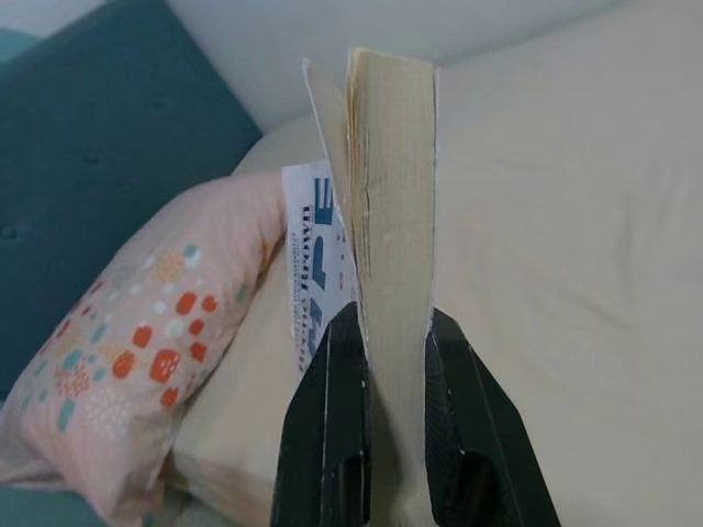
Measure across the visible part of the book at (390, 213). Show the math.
Actual span ≈ 7.8 cm
Endpoints: (367, 50), (423, 439)
Span in pixels = √((423 - 367)² + (439 - 50)²) = 393 px
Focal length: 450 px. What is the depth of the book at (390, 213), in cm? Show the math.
Distance from the camera = focal length × actual span / span in pixels = 450 × 7.8 / 393 = 8.9 cm
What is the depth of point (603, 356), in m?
0.385
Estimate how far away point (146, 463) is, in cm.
57.7
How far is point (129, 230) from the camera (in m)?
0.953
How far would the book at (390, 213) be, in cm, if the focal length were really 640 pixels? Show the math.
Distance from the camera = focal length × actual span / span in pixels = 640 × 7.8 / 393 = 12.7 cm
